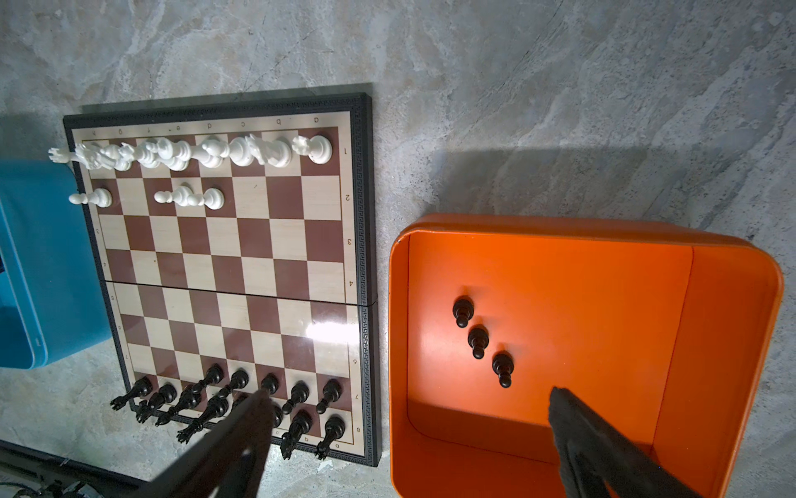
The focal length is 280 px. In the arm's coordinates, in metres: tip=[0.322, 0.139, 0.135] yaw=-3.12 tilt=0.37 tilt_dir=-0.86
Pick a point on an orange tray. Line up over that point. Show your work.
Orange tray: at (628, 312)
Where the gripper would land: (444, 284)
Offset right in the picture ≈ 0.124 m
Offset up in the picture ≈ -0.010 m
Picture right, in the arm's axes = (cos(yaw), sin(yaw)) = (cos(-3.12), sin(-3.12)) = (-1.000, -0.022)
Picture up, in the arm's axes = (-sin(yaw), cos(yaw)) = (0.022, -1.000)
Move = offset right · picture right + offset up · picture up = 0.124 · (-1.000, -0.022) + (-0.010) · (0.022, -1.000) = (-0.124, 0.007) m
New position = tip + move = (0.322, 0.139) + (-0.124, 0.007) = (0.198, 0.146) m
Distance to move = √((-0.124)² + 0.007²) = 0.124 m
Lined up to begin with (within 0.02 m)? 0.124 ≥ 0.02, so no
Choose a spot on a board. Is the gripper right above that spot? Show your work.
Board: at (241, 286)
Where the gripper would land: (444, 284)
Offset right in the picture ≈ -0.174 m
Offset up in the picture ≈ -0.010 m
Picture right, in the arm's axes = (cos(yaw), sin(yaw)) = (cos(-3.12), sin(-3.12)) = (-1.000, -0.022)
Picture up, in the arm's axes = (-sin(yaw), cos(yaw)) = (0.022, -1.000)
Move = offset right · picture right + offset up · picture up = -0.174 · (-1.000, -0.022) + (-0.010) · (0.022, -1.000) = (0.174, 0.014) m
New position = tip + move = (0.322, 0.139) + (0.174, 0.014) = (0.496, 0.153) m
Distance to move = √(0.174² + 0.014²) = 0.175 m
Lined up (within 0.02 m)? 0.175 ≥ 0.02, so no
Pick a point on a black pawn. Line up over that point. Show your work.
Black pawn: at (333, 389)
Where the gripper would land: (444, 284)
Offset right in the picture ≈ -0.091 m
Offset up in the picture ≈ -0.088 m
Picture right, in the arm's axes = (cos(yaw), sin(yaw)) = (cos(-3.12), sin(-3.12)) = (-1.000, -0.022)
Picture up, in the arm's axes = (-sin(yaw), cos(yaw)) = (0.022, -1.000)
Move = offset right · picture right + offset up · picture up = -0.091 · (-1.000, -0.022) + (-0.088) · (0.022, -1.000) = (0.089, 0.090) m
New position = tip + move = (0.322, 0.139) + (0.089, 0.090) = (0.411, 0.229) m
Distance to move = √(0.089² + 0.090²) = 0.127 m
Lined up to begin with (within 0.02 m)? 0.127 ≥ 0.02, so no
